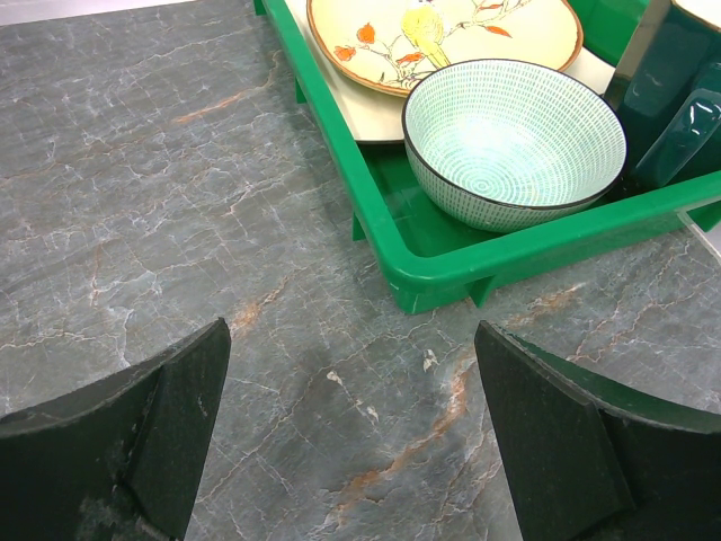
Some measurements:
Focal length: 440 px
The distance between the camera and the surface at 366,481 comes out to nineteen centimetres.
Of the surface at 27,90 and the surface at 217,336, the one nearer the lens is the surface at 217,336.
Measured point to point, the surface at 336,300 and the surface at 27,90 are twenty-nine centimetres apart.
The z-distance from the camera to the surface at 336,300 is twenty-four centimetres.
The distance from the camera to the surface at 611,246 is twenty-four centimetres.
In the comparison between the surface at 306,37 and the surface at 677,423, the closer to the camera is the surface at 677,423.
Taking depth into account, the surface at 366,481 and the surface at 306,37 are thirty centimetres apart.
